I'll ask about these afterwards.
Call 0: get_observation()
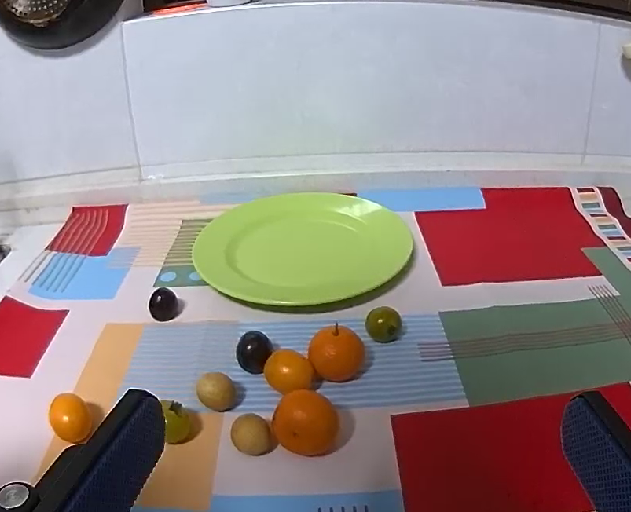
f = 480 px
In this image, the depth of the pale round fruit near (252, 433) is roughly 10.9 in.
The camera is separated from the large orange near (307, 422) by 10.5 in.
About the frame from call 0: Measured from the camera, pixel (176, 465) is 10.9 in away.
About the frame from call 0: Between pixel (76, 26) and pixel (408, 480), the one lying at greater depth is pixel (76, 26).
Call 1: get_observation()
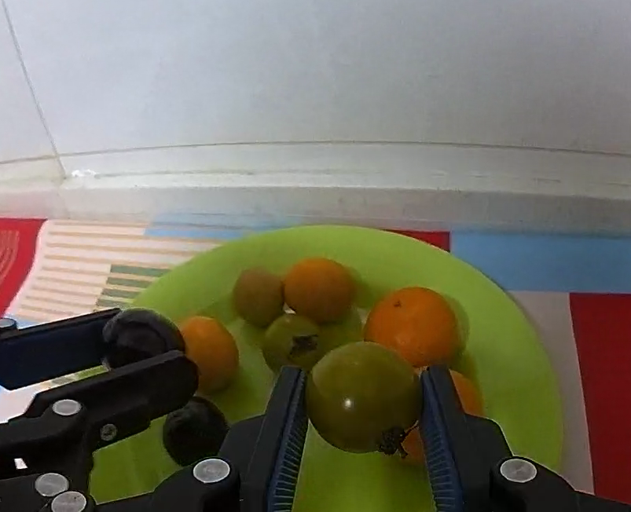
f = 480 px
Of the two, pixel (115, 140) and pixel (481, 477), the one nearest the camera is pixel (481, 477).
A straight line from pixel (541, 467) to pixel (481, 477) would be 0.4 in long.
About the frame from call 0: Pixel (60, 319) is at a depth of 16.2 in.
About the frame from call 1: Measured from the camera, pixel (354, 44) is 8.7 in away.
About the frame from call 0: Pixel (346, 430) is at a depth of 11.7 in.
